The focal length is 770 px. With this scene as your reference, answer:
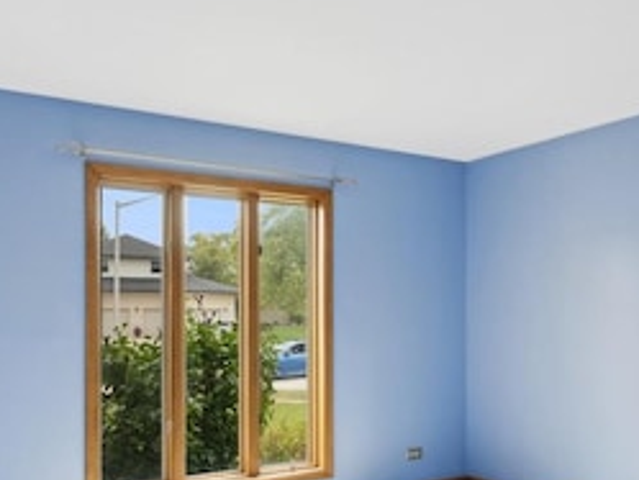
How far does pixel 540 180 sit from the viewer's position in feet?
16.4

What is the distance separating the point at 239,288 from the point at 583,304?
2152mm

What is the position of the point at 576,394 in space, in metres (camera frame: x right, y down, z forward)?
(1.61, 0.96, 4.59)

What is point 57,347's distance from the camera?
4.43m

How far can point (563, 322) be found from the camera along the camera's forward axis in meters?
4.73

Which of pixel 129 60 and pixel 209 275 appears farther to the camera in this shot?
pixel 209 275

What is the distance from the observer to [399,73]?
12.5 feet

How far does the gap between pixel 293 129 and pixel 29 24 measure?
5.91 ft

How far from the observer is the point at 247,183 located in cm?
500

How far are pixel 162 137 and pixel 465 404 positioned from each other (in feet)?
9.02

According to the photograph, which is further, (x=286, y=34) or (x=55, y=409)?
(x=55, y=409)

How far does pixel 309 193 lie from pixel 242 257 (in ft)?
1.96

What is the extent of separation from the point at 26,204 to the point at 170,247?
765mm

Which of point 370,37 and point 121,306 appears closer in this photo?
point 370,37

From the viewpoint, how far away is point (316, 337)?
16.9ft

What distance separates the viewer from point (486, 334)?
542cm

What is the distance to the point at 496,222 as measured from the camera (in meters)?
5.38

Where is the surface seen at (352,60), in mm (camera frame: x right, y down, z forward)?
(178, -805, 3650)

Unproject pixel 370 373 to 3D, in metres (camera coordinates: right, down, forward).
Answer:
(0.36, 0.91, 5.25)

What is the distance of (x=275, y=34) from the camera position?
11.1ft

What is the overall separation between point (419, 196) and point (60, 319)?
244cm
